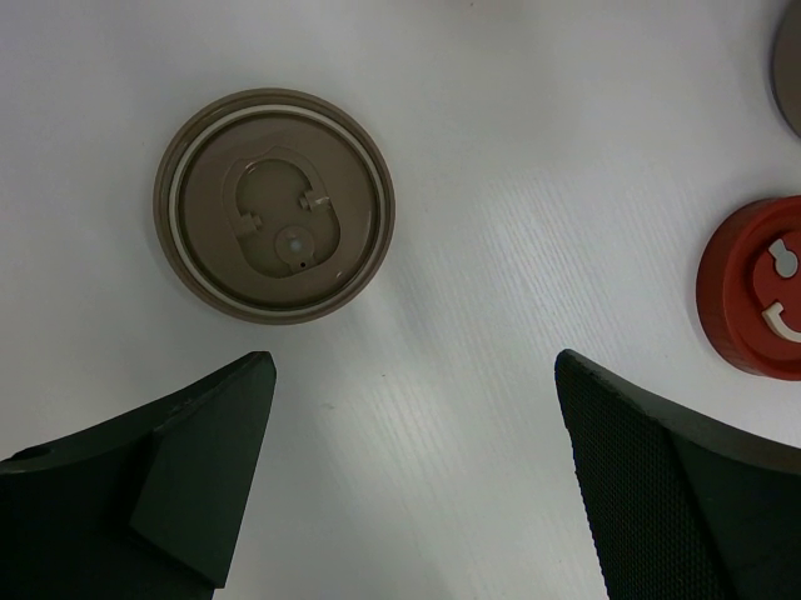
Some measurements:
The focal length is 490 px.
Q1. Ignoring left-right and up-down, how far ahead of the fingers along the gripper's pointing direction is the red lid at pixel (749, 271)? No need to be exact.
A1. 0.12 m

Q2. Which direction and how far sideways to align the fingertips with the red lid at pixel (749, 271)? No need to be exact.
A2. 0.20 m to the right

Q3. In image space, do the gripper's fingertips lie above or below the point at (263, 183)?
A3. below

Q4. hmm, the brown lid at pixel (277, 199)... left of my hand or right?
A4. left

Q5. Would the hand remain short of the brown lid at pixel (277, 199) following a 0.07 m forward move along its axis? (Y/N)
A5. Y

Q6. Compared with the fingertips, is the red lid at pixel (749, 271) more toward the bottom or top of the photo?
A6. top

